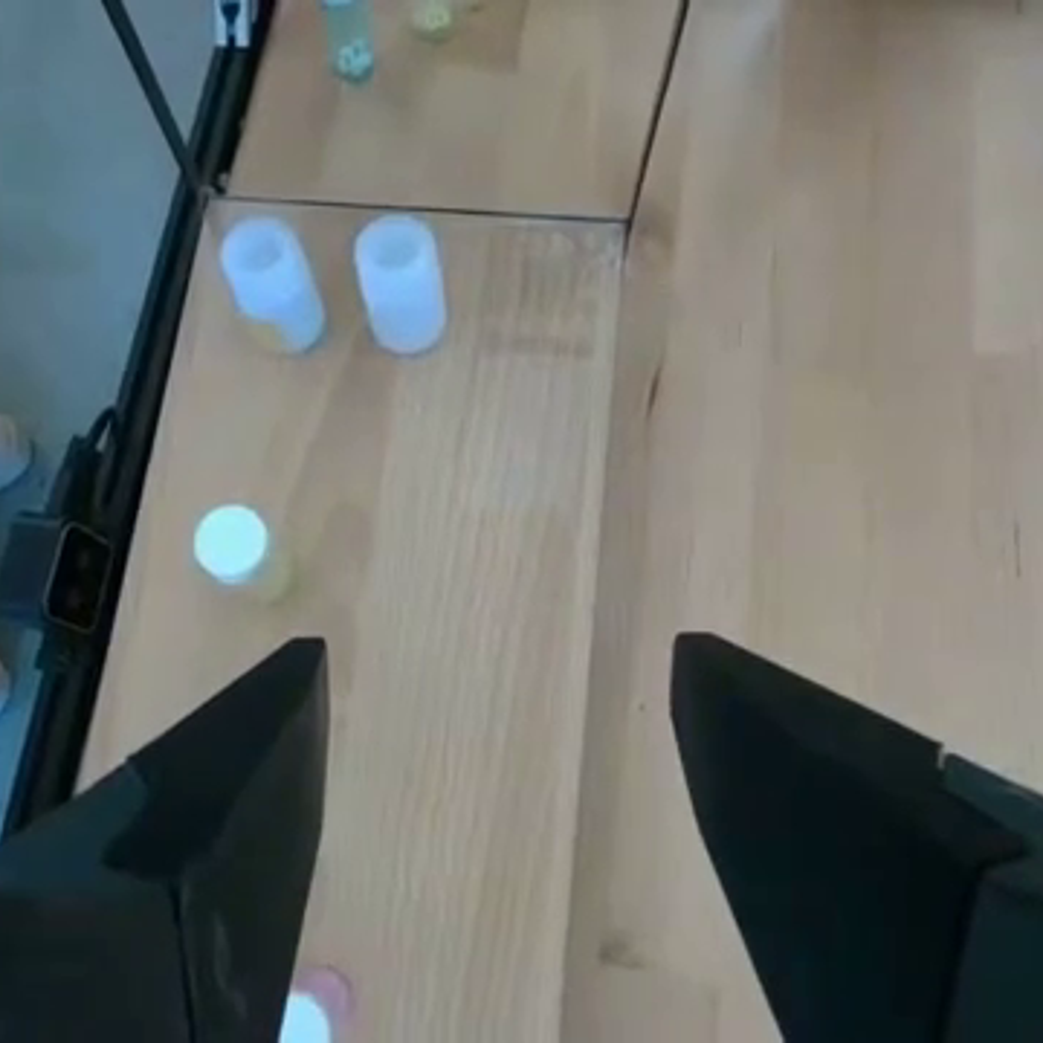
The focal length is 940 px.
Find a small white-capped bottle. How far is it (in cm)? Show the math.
Pixel: (262, 250)
Opposite edges: (236, 298), (310, 272)
Size in pixels = sqrt((310 - 236)^2 + (298 - 272)^2) = 78 px
Actual size ≈ 3.1 cm
Depth = focal length * actual size / size in pixels = 940 * 3.1 / 78 = 37.4 cm
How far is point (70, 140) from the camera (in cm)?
162.3
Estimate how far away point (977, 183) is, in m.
0.462
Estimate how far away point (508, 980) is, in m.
0.341
